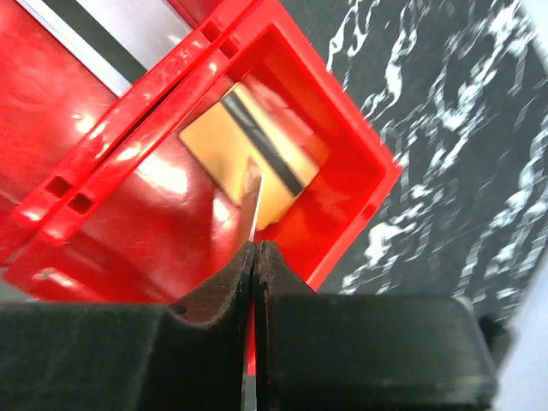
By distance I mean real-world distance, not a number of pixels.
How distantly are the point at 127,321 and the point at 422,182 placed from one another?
0.32 meters

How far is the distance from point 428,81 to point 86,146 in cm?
28.8

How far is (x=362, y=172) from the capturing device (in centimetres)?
20.9

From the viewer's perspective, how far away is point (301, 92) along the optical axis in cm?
18.9

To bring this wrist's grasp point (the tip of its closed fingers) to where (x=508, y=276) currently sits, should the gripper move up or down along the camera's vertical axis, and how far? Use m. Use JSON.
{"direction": "down", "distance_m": 0.062}

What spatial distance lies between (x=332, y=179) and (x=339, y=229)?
5.5 centimetres

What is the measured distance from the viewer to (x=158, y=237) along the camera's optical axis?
0.21 m

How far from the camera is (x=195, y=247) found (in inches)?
8.91

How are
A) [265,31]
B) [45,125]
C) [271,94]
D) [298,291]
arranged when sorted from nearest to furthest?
[298,291] → [265,31] → [45,125] → [271,94]

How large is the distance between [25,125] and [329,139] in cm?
17.3

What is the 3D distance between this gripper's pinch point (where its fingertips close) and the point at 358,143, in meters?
0.09

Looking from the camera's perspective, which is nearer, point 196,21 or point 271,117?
point 196,21

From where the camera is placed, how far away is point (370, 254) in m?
0.29

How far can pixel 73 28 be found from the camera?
0.18m

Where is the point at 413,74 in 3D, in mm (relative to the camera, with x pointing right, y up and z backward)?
(122, 118, -293)

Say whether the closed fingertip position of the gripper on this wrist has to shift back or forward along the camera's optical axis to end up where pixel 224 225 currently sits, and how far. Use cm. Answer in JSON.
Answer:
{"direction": "forward", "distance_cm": 8.4}

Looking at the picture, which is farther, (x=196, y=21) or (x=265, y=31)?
(x=196, y=21)

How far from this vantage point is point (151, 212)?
0.695 ft

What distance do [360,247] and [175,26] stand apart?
215 mm

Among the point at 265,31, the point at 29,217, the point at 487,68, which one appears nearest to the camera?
the point at 29,217

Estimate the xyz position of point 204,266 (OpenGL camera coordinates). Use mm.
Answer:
(-48, -40, -231)

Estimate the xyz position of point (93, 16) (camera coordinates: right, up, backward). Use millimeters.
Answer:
(-99, 105, -182)

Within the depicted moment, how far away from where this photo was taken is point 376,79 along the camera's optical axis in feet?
0.91

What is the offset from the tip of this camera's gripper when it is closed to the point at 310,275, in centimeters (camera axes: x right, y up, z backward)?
(2.7, -1.8, -2.9)

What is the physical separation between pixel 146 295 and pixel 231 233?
0.222 ft

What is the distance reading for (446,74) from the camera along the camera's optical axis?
31.0 centimetres

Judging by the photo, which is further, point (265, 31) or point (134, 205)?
point (134, 205)
